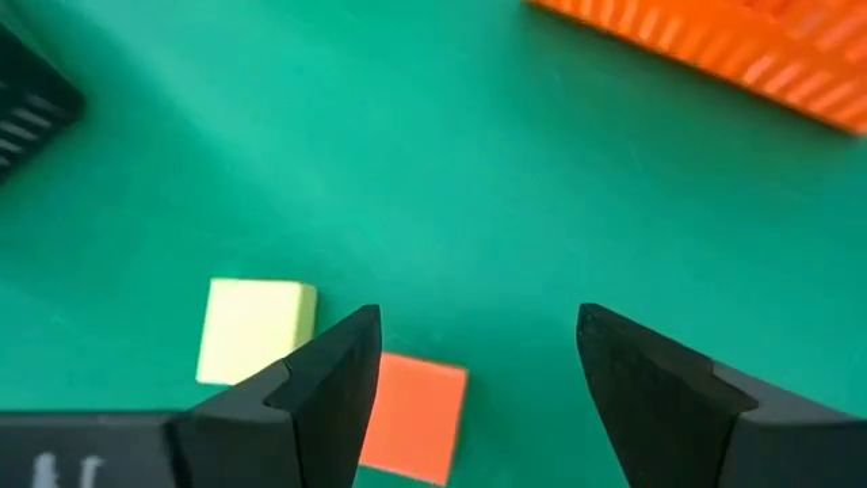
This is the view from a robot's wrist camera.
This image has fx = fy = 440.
Distance of the red block at (412, 415) from the gripper fingertips? Give it in mm. No need to be exact. -> 38 millimeters
How far in front of the end effector tip, along its axis, is the yellow block at (255, 330)? Give it in mm. No need to be exact. -> 18 millimeters
In the wrist camera image, does the gripper need to move up or down to point straight at the yellow block at (255, 330)? -> down
what's the side-to-side gap from the fingers to the yellow block at (255, 330)
Give it in mm. No need to be exact. -> left 65 millimeters
